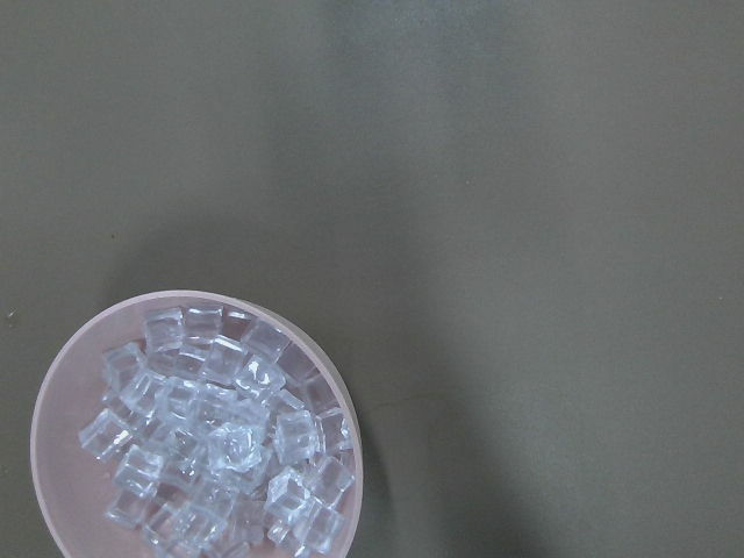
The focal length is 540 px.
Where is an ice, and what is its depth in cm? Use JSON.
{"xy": [107, 435], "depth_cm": 34.7}
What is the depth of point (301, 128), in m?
0.38
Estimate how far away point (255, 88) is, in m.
0.38
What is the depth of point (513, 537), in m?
0.37
